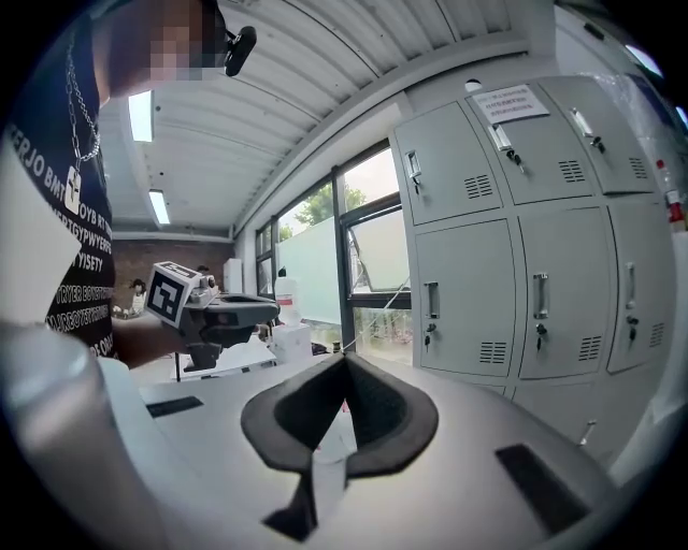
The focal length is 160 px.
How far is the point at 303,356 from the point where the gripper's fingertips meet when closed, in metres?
1.623

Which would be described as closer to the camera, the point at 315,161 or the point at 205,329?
the point at 205,329

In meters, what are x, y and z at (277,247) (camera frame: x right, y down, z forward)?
(-1.209, -0.459, 2.748)

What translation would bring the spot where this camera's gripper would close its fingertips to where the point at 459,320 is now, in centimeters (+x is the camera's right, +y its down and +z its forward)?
(32.2, 7.8, 28.2)

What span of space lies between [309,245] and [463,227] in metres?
1.939

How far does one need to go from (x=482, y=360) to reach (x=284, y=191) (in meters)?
2.567

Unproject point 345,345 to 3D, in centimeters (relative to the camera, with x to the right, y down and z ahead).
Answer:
(-0.3, 75.5, 161.8)

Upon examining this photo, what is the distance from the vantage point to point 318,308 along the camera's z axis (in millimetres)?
2026

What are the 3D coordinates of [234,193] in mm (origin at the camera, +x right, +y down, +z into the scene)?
(-1932, -1386, 2345)

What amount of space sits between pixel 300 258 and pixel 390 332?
1561 millimetres

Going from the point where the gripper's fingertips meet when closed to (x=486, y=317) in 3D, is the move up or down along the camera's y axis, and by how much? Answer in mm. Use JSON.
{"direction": "down", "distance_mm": 62}

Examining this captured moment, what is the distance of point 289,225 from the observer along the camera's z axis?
252.8 centimetres

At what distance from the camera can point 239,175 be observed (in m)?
1.924

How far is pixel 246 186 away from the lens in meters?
2.233

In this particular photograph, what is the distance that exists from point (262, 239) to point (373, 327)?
120.35 inches

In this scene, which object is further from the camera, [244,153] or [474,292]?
[244,153]

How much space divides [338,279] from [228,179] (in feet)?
7.429

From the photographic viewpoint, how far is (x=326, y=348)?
1.903 m

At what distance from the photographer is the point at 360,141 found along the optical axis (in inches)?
52.85

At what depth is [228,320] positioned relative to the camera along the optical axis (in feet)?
0.661

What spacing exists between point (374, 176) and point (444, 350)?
1611 millimetres

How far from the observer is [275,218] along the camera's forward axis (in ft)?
9.155

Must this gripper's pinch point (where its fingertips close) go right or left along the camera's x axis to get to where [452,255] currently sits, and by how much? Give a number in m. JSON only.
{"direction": "right", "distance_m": 0.303}

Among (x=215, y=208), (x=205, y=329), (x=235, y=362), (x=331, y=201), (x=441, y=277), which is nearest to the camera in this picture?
(x=205, y=329)

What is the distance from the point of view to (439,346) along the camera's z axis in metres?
0.423

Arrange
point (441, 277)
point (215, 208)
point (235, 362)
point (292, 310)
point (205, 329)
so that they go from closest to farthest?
point (205, 329)
point (441, 277)
point (235, 362)
point (292, 310)
point (215, 208)

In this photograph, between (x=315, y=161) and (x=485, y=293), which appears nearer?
(x=485, y=293)
